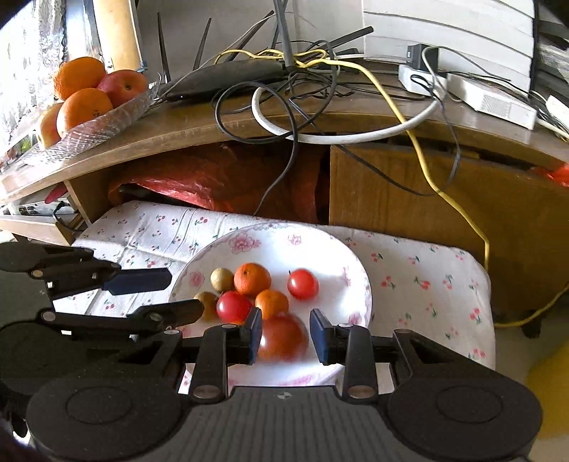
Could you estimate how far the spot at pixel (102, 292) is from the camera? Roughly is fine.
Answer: 28 centimeters
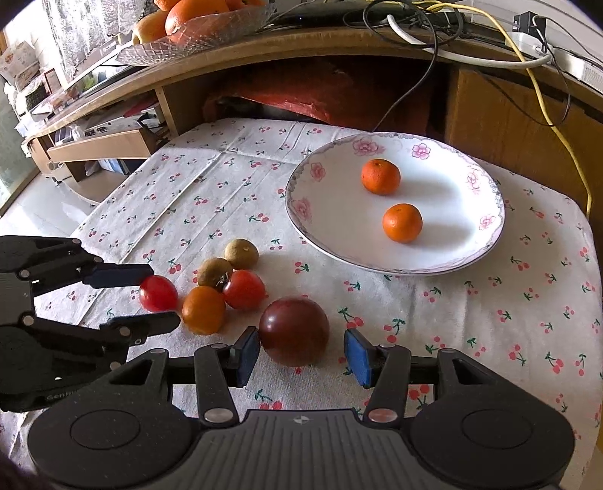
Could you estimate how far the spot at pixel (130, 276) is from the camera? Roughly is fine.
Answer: 18 centimeters
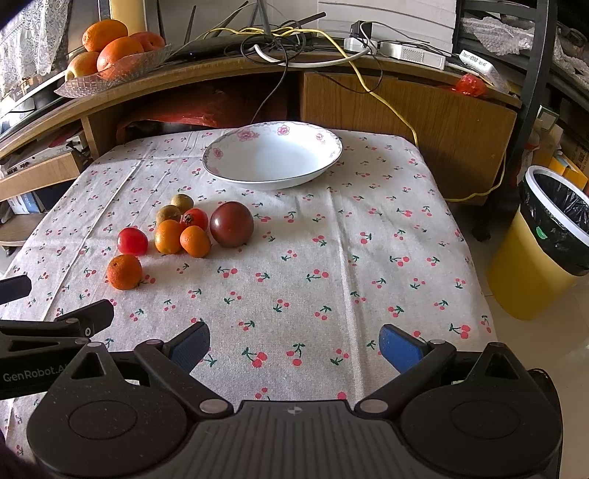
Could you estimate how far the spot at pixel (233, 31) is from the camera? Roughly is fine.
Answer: 45 centimeters
